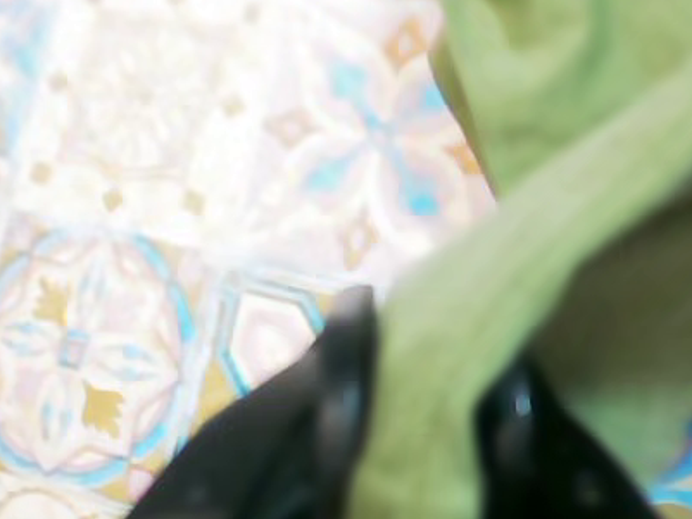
Tell me if the spot at x=218, y=459 is farther away than the spot at x=40, y=418. True or false? false
Which one is more distant from the lens: the spot at x=447, y=114 or the spot at x=150, y=11? Answer in a sentence. The spot at x=150, y=11 is the more distant one.
What distance separates the spot at x=259, y=412 from the camera in m? No need to be exact. Answer in a sentence. Its depth is about 0.10 m.
How far away does the spot at x=80, y=135 sit from the point where this was shot in m? No need to be exact. Tell me briefly. Approximately 0.35 m.
I need the actual distance from the spot at x=218, y=459 to the spot at x=368, y=221, not the on-screen one. Use m. No need to be exact. Answer in a sentence. The distance is about 0.21 m.
